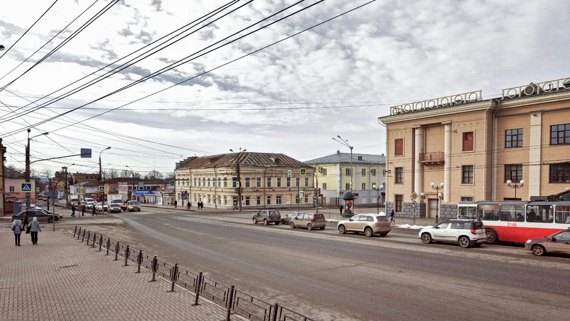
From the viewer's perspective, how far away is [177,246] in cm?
1976

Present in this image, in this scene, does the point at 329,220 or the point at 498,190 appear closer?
the point at 498,190

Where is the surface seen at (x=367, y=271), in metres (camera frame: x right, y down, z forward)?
(3.03, 4.09, 13.21)

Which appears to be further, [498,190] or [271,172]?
[271,172]

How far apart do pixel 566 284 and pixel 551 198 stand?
12.2m

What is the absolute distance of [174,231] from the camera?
91.8ft

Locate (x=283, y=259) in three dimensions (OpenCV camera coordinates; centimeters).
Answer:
(-6, 433, 1577)

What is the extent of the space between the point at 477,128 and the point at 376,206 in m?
36.6

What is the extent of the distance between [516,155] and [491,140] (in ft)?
8.06

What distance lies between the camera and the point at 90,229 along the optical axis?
30239mm

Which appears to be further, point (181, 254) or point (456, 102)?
point (456, 102)

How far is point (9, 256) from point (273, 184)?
49179 millimetres

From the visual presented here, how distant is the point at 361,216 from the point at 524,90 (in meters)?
19.3

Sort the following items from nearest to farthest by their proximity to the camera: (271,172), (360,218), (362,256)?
1. (362,256)
2. (360,218)
3. (271,172)

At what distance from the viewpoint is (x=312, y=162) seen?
75937 millimetres

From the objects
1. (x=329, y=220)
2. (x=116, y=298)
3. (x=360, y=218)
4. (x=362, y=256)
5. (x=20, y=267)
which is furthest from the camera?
(x=329, y=220)

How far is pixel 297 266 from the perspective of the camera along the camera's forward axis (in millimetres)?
14149

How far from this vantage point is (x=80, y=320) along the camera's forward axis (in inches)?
312

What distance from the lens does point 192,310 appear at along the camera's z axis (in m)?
8.61

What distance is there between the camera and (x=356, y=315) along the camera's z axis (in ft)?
28.3

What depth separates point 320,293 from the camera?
1040 centimetres

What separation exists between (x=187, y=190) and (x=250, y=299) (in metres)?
69.2

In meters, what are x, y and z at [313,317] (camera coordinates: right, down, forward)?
(0.68, 3.72, 8.48)
